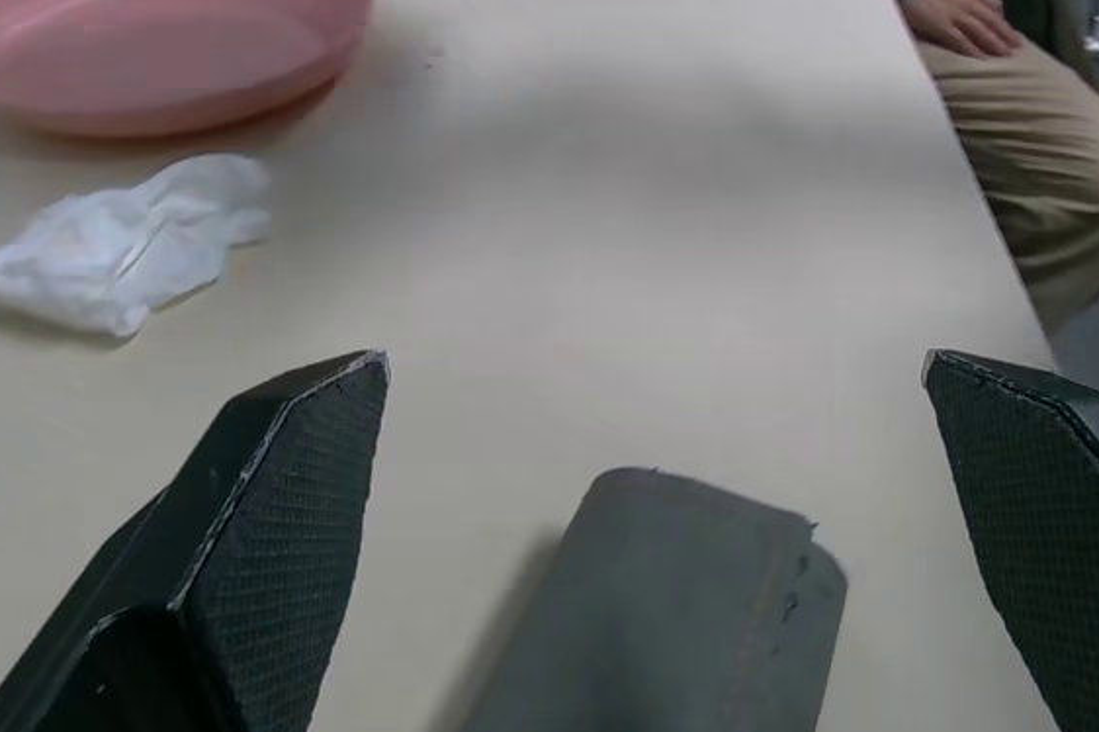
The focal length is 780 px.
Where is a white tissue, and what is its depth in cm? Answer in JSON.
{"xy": [104, 257], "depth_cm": 27.2}
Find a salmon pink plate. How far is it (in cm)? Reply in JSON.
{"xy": [122, 34], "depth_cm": 42.1}
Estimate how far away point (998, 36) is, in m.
0.859
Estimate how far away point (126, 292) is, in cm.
26.3
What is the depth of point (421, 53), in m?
0.408
